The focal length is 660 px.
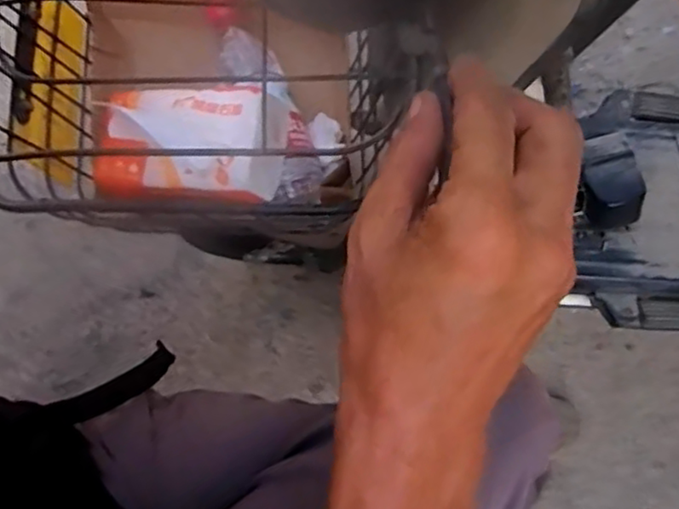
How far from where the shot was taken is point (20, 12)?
21.35 inches

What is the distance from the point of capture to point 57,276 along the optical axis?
1137mm

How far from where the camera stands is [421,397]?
0.24 m

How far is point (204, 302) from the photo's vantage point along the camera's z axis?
3.716 feet

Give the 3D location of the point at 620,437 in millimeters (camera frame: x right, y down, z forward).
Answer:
(452, 293, 1022)

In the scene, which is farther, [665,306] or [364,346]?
[665,306]

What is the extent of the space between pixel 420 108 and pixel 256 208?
32.4cm

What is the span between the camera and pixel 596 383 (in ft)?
3.46

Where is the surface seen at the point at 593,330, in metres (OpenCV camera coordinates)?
(0.429, 0.128, 1.078)

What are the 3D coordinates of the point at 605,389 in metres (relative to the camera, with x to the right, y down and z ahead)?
(0.445, 0.225, 1.065)

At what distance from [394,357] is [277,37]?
0.51 metres

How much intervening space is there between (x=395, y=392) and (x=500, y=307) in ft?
0.16

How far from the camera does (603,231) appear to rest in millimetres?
793

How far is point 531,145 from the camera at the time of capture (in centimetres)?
23.8

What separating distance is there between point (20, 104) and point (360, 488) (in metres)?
0.44

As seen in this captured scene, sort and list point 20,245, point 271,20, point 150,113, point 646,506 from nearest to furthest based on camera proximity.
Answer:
point 150,113
point 271,20
point 646,506
point 20,245

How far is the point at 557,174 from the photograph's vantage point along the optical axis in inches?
9.02

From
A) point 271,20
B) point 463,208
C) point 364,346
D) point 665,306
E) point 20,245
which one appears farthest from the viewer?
point 20,245

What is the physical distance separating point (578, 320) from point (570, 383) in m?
0.11

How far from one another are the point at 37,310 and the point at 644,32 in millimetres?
1190

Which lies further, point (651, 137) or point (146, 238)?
point (146, 238)

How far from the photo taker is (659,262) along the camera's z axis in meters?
0.78
